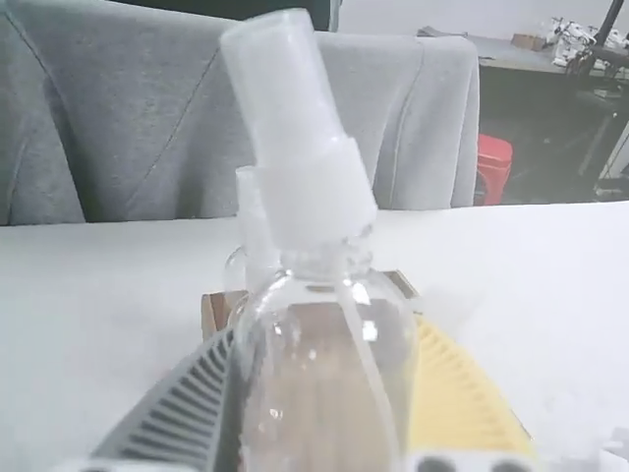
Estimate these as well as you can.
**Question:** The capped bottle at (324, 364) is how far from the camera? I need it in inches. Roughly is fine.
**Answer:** 4 inches

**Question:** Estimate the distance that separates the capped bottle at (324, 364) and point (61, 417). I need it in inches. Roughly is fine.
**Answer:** 10 inches

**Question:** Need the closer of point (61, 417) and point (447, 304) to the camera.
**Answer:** point (61, 417)

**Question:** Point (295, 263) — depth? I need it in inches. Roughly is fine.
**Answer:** 4 inches

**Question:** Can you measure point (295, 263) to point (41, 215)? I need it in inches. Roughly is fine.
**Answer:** 17 inches

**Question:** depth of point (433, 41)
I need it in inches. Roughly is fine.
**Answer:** 18 inches

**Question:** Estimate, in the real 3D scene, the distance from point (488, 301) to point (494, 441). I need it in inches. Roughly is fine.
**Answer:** 15 inches

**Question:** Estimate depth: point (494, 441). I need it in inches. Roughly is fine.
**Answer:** 3 inches

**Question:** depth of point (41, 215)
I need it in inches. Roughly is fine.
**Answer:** 17 inches

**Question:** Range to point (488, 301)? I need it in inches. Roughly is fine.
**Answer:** 17 inches

